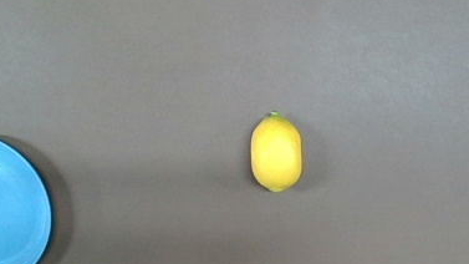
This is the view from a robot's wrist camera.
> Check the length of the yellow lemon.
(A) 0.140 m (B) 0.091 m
B
